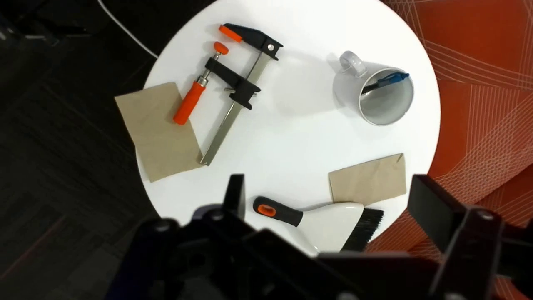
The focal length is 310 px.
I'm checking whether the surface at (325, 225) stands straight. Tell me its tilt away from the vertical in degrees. 88
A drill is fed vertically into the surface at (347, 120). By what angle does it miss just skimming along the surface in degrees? 90
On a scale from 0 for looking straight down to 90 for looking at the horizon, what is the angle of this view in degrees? 23
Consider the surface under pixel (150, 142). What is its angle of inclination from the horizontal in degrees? 1
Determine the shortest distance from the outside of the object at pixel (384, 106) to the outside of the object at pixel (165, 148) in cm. 26
